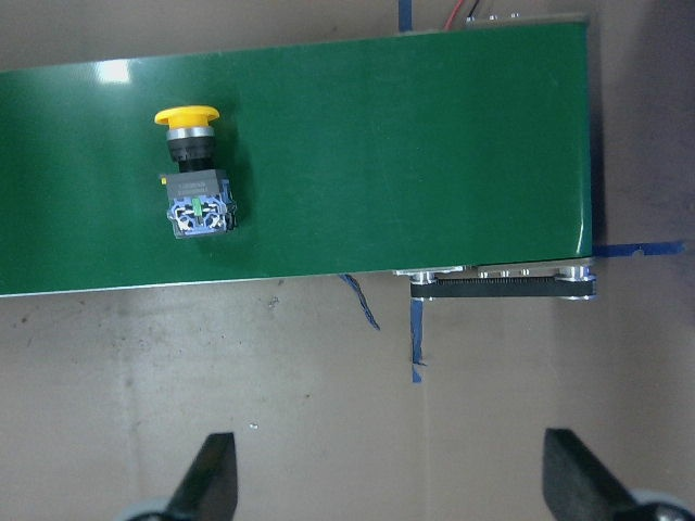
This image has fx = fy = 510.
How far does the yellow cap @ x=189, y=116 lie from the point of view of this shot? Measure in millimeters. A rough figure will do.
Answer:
I'd say 314 millimetres.
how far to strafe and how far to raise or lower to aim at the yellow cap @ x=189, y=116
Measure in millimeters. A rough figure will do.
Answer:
It needs 112 millimetres left and 129 millimetres up.
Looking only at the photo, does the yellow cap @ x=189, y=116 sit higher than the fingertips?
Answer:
Yes.
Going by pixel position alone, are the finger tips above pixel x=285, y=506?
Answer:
Yes.
